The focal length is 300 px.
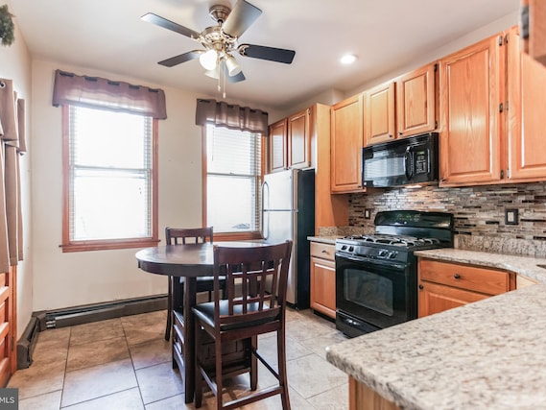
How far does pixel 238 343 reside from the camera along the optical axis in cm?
200

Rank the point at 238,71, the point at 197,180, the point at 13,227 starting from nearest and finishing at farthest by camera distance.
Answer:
1. the point at 13,227
2. the point at 238,71
3. the point at 197,180

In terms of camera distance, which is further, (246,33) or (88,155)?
(88,155)

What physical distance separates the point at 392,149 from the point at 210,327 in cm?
221

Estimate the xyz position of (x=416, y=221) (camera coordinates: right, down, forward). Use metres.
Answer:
(1.34, 0.15, 2.92)

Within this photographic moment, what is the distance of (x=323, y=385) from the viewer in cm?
206

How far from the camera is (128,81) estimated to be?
11.0 ft

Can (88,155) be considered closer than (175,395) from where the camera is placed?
No

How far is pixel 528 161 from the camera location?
6.61ft

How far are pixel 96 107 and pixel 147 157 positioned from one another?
2.39 ft

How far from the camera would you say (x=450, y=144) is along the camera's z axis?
2.45 metres

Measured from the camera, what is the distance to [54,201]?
3.00 metres

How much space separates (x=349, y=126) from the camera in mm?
3326

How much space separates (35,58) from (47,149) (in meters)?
0.89

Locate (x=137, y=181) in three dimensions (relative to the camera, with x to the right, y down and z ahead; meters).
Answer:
(-1.57, -0.27, 3.46)

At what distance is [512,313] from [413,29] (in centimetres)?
249

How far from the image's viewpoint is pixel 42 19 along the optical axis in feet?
7.59

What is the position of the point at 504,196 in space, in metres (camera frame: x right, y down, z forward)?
(1.77, -0.07, 2.42)

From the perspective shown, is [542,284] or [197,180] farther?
[197,180]

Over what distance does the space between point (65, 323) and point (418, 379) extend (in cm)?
343

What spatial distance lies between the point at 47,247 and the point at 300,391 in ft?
9.07

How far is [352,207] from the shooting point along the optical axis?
3721mm

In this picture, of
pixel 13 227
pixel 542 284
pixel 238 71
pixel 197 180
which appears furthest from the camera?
pixel 197 180
